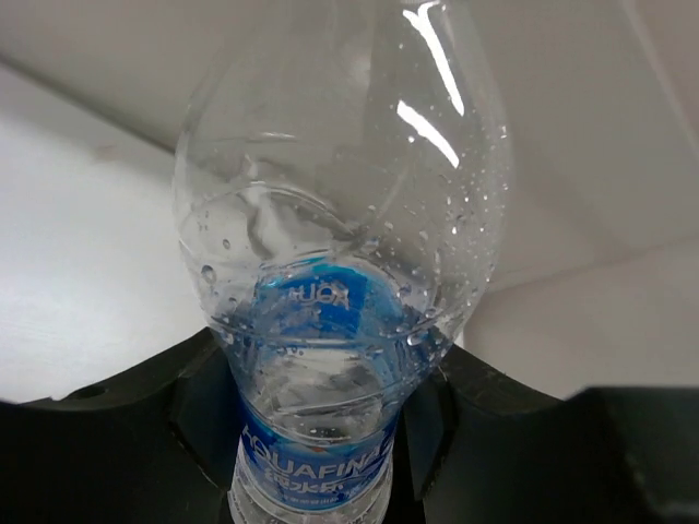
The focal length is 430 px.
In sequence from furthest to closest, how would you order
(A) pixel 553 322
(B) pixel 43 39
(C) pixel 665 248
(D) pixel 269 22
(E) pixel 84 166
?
(A) pixel 553 322 → (C) pixel 665 248 → (E) pixel 84 166 → (B) pixel 43 39 → (D) pixel 269 22

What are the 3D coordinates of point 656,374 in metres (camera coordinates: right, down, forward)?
(0.567, 0.195, 0.761)

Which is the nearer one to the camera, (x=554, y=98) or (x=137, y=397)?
(x=137, y=397)

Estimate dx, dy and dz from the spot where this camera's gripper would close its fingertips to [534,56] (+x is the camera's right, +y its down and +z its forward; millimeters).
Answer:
(210, -239, 299)

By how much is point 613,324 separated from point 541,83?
0.572m

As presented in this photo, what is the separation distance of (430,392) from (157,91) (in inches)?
21.81

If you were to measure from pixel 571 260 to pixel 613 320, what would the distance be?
140mm

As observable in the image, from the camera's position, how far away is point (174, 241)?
58.0 cm

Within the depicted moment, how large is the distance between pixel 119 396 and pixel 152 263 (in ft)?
1.722

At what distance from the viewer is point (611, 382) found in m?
0.811

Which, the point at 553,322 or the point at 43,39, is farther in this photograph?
the point at 553,322

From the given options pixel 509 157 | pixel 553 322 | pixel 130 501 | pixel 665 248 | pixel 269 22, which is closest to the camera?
pixel 130 501

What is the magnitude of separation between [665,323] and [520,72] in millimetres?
591

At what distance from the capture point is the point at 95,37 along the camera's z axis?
0.458 meters

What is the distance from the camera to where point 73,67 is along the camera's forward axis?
49.6 cm

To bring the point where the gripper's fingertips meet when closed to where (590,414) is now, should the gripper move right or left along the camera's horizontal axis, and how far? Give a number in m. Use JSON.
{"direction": "right", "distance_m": 0.027}

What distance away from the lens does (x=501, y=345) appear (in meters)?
1.002

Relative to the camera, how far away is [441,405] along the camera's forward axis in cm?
7.9

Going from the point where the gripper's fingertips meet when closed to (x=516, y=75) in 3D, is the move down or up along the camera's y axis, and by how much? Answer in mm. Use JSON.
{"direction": "up", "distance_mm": 229}

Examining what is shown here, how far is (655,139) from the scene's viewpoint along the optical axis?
1.796 feet

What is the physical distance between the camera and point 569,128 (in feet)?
1.770

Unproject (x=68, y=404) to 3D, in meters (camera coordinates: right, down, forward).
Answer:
(-0.042, 0.021, 0.065)

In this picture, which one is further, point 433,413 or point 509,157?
point 509,157

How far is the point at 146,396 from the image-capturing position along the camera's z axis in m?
0.071

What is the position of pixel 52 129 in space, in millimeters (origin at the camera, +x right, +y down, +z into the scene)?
(-348, -165, 512)

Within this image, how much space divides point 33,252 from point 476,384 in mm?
529

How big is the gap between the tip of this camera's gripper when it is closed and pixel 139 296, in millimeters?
451
